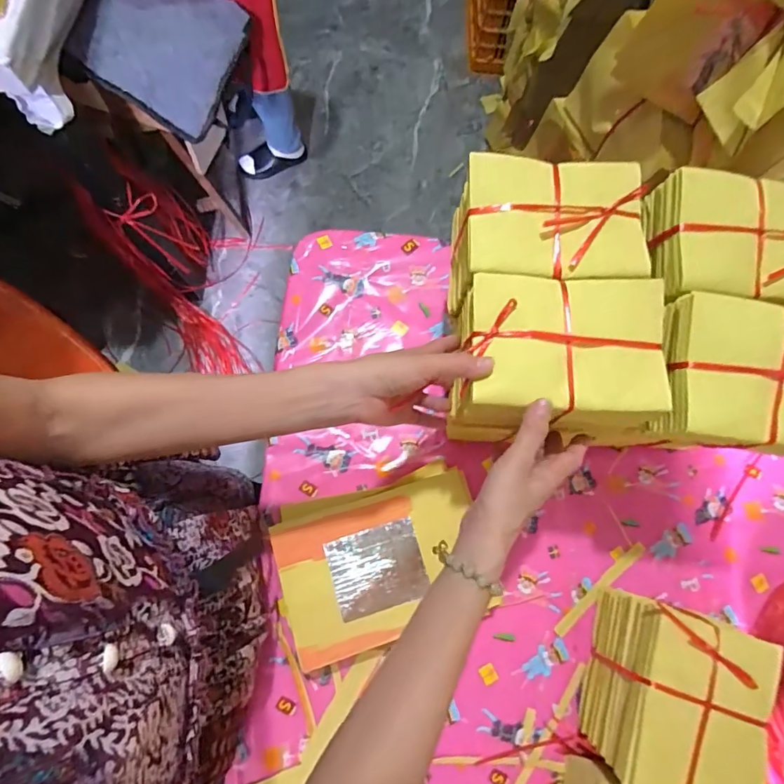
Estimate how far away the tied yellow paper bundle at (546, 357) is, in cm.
45.5
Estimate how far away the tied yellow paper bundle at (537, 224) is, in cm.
47.8
